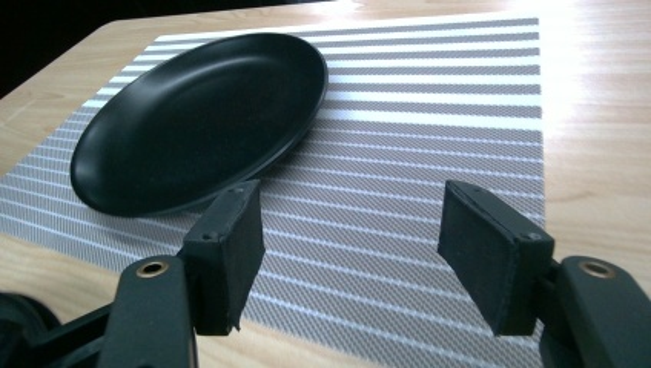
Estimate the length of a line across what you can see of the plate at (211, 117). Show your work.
True size ≈ 20.7 cm
Edge pixels: (70, 183), (326, 66)
Size in the image = √((326 - 70)² + (183 - 66)²) = 281 px
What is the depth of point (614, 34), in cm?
23.8
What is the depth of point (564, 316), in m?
0.06
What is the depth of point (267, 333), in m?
0.17
